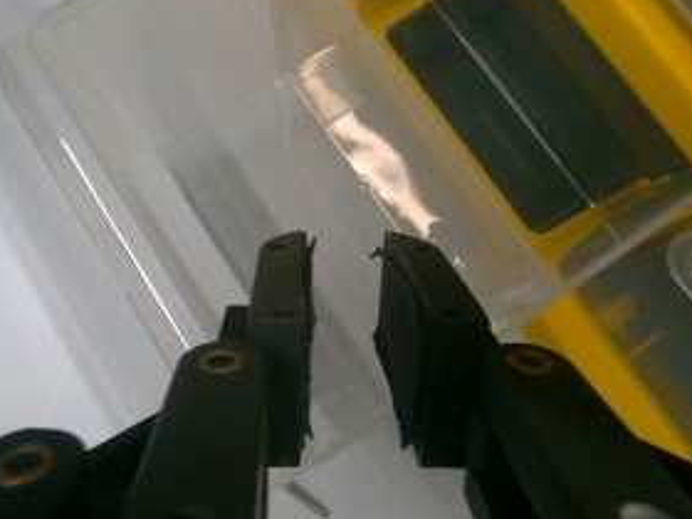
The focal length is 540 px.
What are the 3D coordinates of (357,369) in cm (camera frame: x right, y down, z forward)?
(0.4, 4.3, 20.9)

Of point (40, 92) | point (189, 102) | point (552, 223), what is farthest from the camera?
point (189, 102)

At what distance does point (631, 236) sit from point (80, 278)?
18.5 centimetres

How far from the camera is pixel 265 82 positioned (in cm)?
22.8

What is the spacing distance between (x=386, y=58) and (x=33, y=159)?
0.15 m

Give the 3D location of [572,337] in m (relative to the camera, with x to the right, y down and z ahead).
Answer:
(0.079, 0.028, 0.196)

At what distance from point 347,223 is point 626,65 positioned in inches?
4.75

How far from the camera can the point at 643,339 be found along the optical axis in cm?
17.9

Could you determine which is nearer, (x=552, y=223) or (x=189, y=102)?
(x=552, y=223)

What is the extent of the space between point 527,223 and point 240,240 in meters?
0.11

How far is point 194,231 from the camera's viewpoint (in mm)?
212

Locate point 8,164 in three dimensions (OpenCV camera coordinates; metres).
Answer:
(-0.138, -0.039, 0.208)

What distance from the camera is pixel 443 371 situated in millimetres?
74

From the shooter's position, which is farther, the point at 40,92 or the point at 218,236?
the point at 218,236

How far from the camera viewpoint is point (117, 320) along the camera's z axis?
0.20 metres

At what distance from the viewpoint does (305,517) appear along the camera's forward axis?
195 millimetres

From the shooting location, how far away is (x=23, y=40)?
0.378 feet

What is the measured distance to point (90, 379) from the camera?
19.6cm

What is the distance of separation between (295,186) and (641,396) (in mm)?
148

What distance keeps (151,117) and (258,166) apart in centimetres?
5.0

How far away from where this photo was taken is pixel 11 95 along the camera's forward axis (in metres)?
0.12

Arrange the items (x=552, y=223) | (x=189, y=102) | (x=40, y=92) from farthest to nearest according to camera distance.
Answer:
(x=189, y=102) → (x=552, y=223) → (x=40, y=92)

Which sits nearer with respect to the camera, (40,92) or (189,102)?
(40,92)
